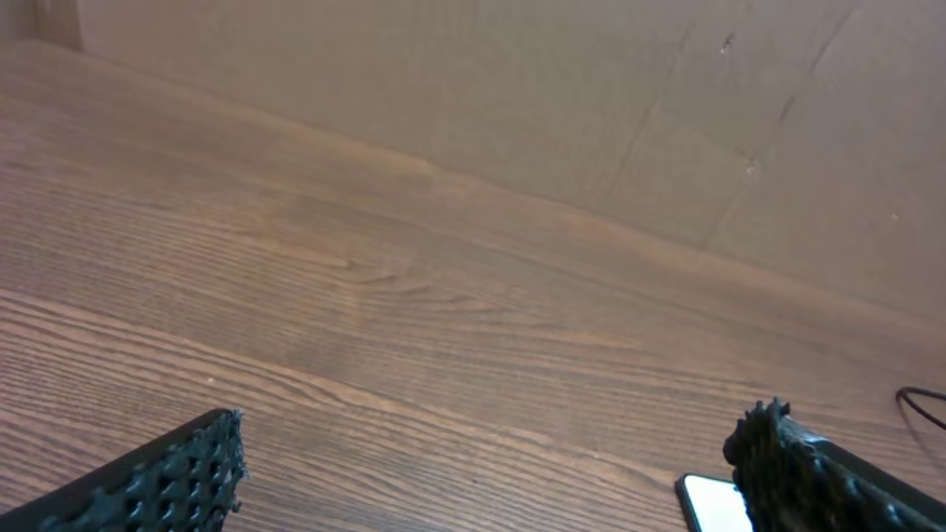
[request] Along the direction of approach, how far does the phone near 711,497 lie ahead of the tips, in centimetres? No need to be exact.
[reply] approximately 13 cm
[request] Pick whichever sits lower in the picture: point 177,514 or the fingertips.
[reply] point 177,514
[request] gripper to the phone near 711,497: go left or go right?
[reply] right
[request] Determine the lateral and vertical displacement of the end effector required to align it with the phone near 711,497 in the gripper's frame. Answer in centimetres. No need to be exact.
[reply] right 14 cm; down 18 cm
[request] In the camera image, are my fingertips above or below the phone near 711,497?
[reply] above
